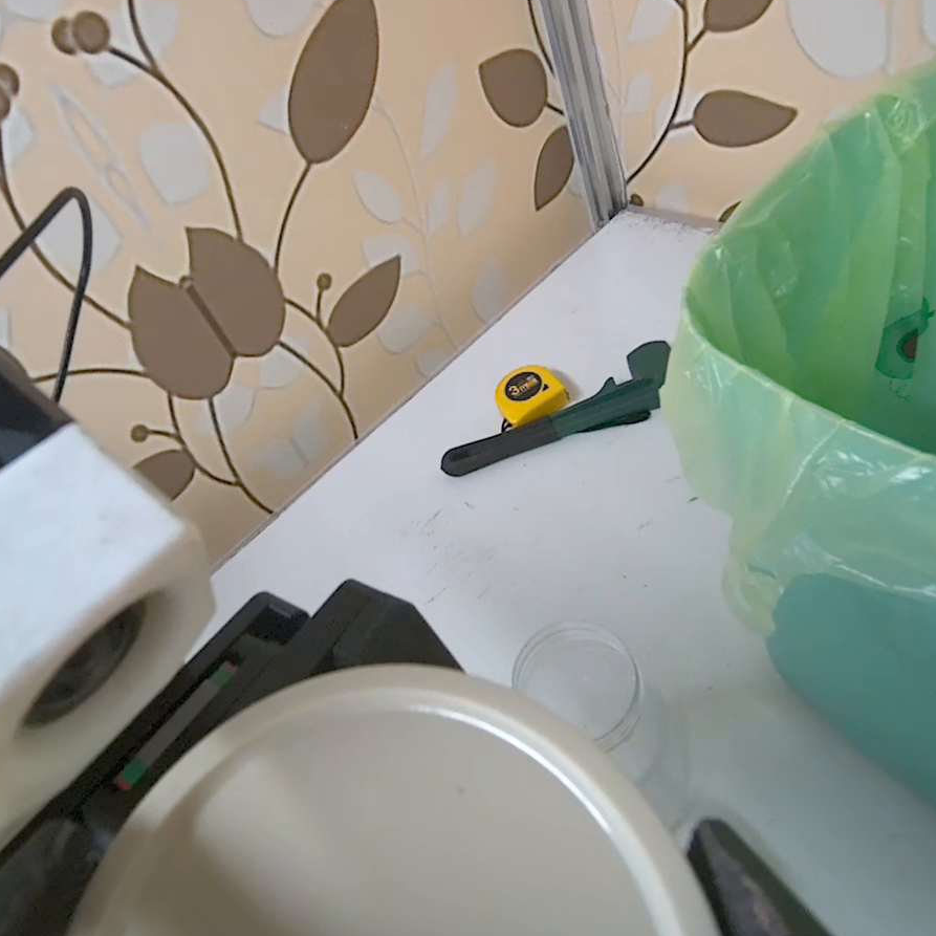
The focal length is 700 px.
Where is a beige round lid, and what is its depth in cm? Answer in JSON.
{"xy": [391, 909], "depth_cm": 8.6}
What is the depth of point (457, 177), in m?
0.767
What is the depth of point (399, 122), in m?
0.709
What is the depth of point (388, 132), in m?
0.709
